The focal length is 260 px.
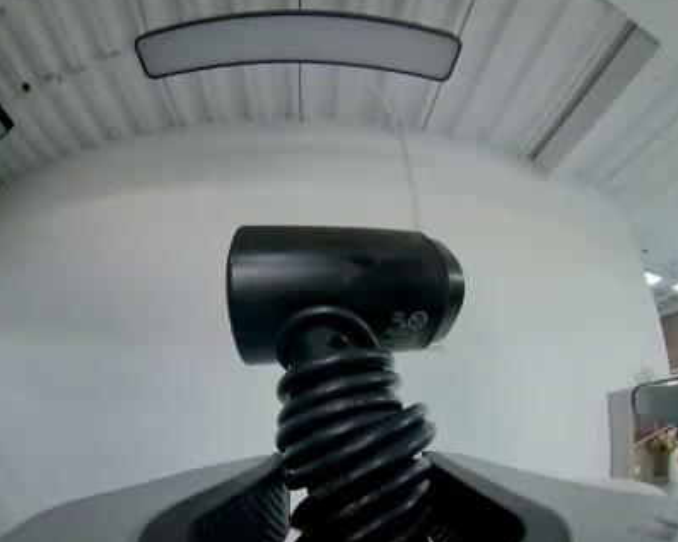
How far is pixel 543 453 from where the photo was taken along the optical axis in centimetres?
68.7

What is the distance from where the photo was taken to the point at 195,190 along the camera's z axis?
1185mm

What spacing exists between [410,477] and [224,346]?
90.7 cm

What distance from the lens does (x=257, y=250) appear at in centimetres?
12.5

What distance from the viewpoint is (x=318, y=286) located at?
0.404 feet

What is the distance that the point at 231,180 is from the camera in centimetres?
121.7

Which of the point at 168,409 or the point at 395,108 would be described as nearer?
the point at 168,409

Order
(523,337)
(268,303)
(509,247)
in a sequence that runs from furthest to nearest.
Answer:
(509,247) > (523,337) > (268,303)

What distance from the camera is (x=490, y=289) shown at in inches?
40.00

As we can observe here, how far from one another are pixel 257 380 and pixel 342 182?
941mm

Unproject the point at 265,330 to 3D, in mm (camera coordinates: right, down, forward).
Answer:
(-35, 27, 118)

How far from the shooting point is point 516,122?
1.341 metres

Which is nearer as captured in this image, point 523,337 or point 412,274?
point 412,274

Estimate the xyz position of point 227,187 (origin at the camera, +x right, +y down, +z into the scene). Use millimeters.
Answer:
(-519, -405, 1196)

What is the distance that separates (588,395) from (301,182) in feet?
5.634

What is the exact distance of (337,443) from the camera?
76 mm

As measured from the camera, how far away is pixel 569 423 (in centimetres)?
74.7

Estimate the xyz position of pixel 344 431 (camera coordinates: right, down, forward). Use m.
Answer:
(0.001, 0.055, 0.077)

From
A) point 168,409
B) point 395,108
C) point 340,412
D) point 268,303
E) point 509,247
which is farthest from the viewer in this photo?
point 395,108

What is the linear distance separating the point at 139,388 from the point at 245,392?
16.43 inches

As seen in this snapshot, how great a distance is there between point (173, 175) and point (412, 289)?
151.3 cm

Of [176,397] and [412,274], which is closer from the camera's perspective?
[412,274]

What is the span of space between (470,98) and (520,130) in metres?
0.429
